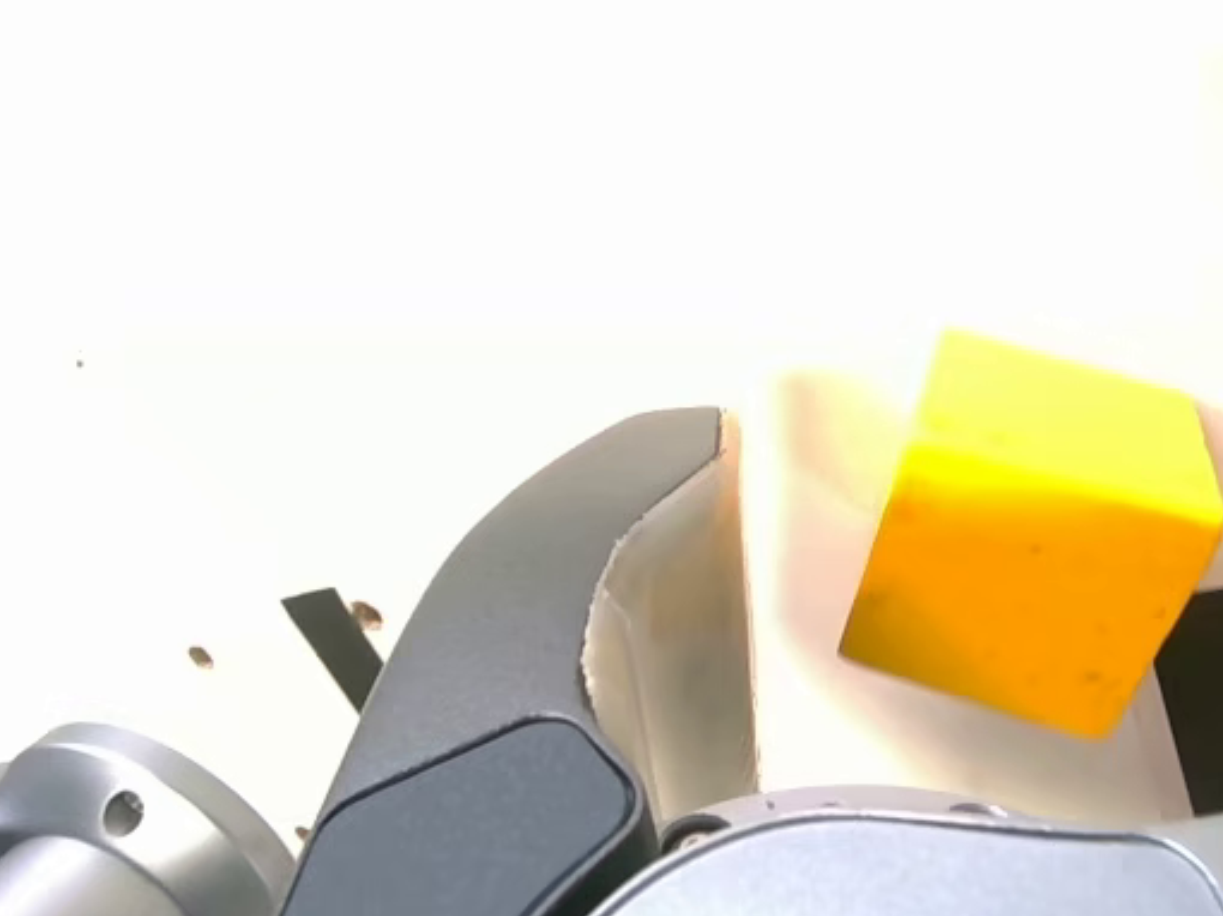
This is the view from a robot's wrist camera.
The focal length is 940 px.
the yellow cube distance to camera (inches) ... 5
